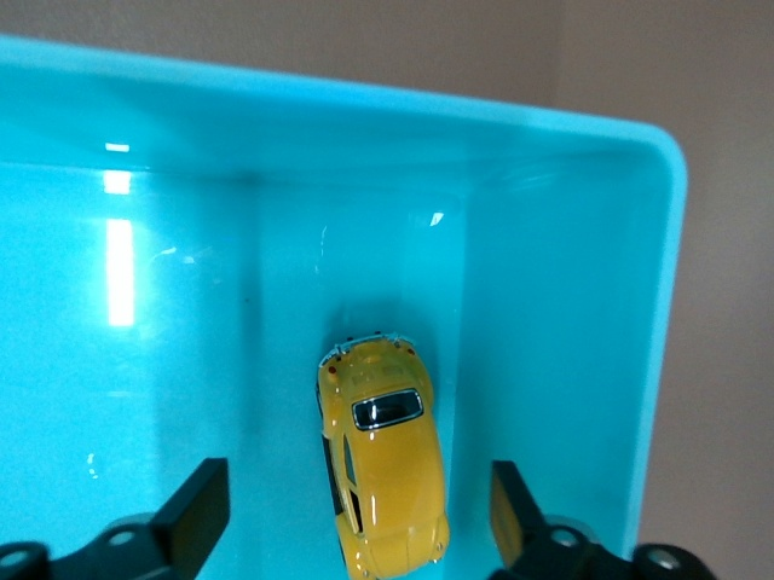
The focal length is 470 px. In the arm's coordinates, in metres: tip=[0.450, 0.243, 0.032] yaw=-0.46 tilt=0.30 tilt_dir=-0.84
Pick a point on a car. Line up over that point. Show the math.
Car: at (381, 471)
Where the gripper would land: (356, 459)
Offset right in the image ≈ 0.009 m
Offset up in the image ≈ -0.007 m
Image right, in the arm's axes = (cos(yaw), sin(yaw)) = (cos(-0.46), sin(-0.46)) = (0.896, -0.444)
Image up, in the arm's axes = (-sin(yaw), cos(yaw)) = (0.444, 0.896)
Move = offset right · image right + offset up · image up = 0.009 · (0.896, -0.444) + (-0.007) · (0.444, 0.896) = (0.005, -0.010) m
Target = tip + move = (0.450, 0.243) + (0.005, -0.010) = (0.455, 0.233) m
Length of the move = √(0.005² + (-0.010)²) = 0.011 m
Already lined up (within 0.02 m)? 0.011 < 0.02, so yes
